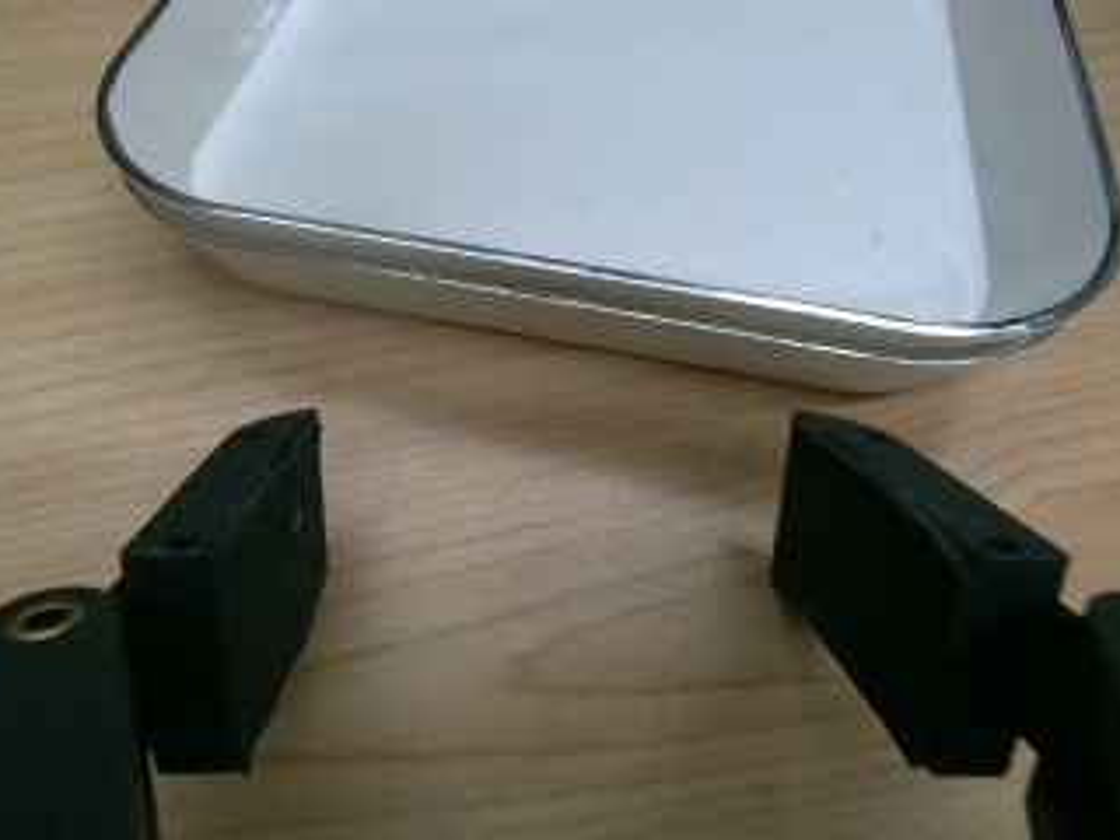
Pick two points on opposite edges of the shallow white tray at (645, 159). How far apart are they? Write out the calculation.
Actual size ≈ 14.4 cm
Edge pixels: (138, 196), (1118, 196)
Apparent size = 1118 - 138 = 980 px
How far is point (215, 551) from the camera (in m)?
0.06
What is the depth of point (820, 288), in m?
0.13
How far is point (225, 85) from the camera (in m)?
0.15
